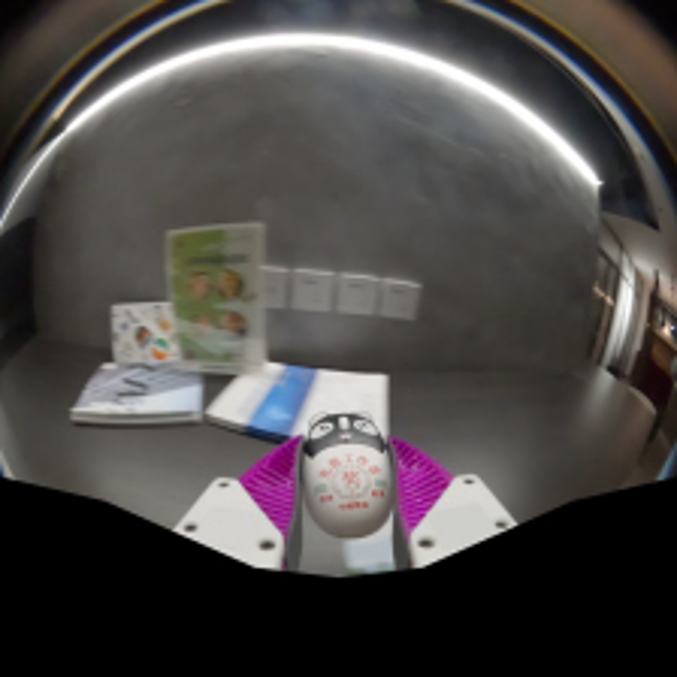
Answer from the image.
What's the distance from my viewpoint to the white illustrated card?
about 51.9 centimeters

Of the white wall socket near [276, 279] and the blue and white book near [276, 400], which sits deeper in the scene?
the white wall socket

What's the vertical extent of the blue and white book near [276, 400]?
about 3.5 centimeters

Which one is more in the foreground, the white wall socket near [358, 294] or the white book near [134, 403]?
the white book

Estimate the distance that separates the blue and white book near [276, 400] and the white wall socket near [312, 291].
about 25.5 centimeters

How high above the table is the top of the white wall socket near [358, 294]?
about 23.1 centimeters

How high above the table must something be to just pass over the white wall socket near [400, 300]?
about 23.2 centimeters

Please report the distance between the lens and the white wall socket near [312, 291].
about 58.6 centimeters

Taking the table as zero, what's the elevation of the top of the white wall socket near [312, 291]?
about 23.1 centimeters

